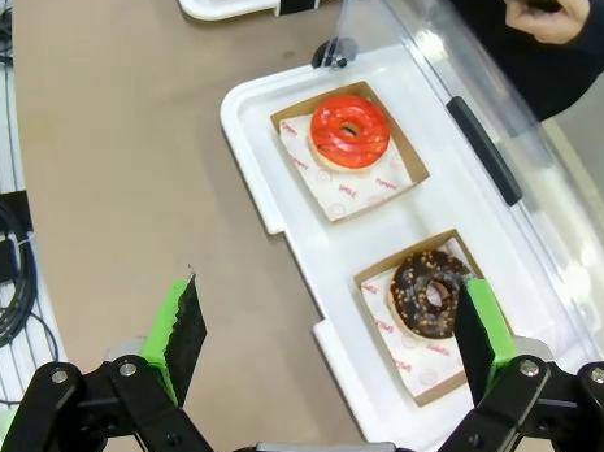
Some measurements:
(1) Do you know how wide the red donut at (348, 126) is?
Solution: ~8.7 cm
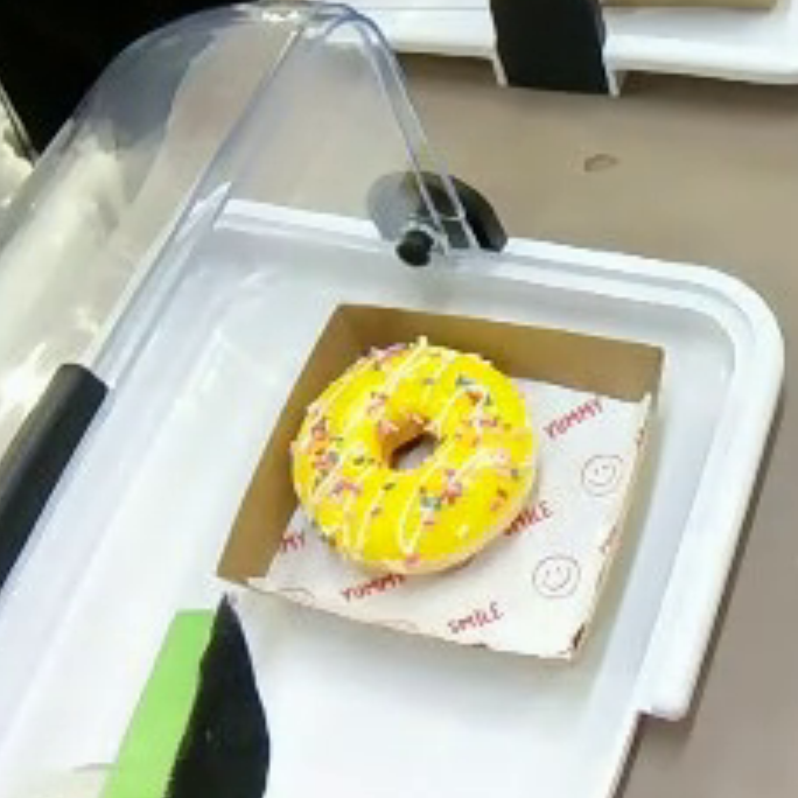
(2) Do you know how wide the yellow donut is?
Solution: ~8.9 cm
